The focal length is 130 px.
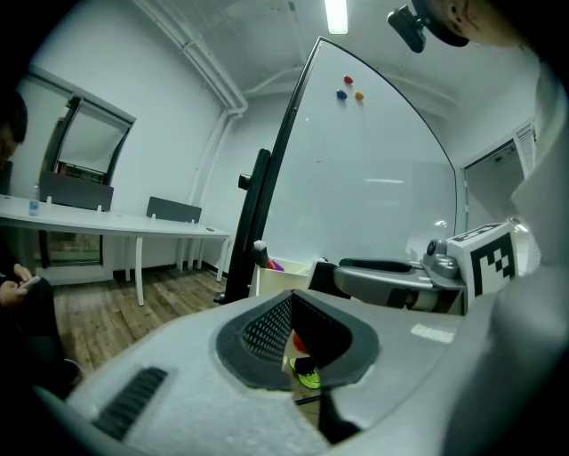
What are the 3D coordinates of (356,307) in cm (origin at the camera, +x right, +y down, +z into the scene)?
(4.2, 5.0, 6.8)

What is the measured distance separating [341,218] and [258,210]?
6.14 inches

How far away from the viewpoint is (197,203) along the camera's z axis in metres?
1.92

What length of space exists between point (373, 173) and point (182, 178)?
218.1cm

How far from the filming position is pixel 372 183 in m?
0.26

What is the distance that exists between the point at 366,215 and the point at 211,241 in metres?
2.33

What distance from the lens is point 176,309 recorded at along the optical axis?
0.98 metres

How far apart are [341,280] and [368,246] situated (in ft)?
0.61

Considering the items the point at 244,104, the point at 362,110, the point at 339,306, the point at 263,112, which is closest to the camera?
the point at 339,306

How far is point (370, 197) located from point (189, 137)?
88.59 inches

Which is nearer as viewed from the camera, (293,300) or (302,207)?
(293,300)

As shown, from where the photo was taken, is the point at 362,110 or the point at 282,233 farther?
the point at 362,110

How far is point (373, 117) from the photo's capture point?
0.27 metres

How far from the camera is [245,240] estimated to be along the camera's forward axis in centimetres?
19.9

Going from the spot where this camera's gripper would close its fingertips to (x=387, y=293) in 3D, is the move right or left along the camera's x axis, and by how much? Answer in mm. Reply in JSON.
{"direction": "right", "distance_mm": 82}

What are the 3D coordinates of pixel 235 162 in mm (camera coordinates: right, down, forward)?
(-826, -1004, 1934)

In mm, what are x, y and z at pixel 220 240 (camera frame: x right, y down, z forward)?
(-1086, 245, 2026)

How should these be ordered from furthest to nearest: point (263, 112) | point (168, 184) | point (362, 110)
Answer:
point (263, 112) → point (168, 184) → point (362, 110)

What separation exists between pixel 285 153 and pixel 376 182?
0.22 m

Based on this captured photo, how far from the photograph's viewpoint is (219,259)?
6.667 ft

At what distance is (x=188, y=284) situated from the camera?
1469 mm

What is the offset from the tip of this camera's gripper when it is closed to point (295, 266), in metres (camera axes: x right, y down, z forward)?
(0.006, 0.017, 0.113)

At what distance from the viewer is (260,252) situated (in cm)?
15.5

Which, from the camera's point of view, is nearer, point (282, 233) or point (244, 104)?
point (282, 233)

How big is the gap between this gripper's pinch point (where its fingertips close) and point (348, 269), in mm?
62

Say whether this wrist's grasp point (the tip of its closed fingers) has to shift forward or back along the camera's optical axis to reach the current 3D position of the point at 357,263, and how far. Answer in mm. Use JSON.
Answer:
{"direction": "forward", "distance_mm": 58}

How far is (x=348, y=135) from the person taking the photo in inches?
9.61
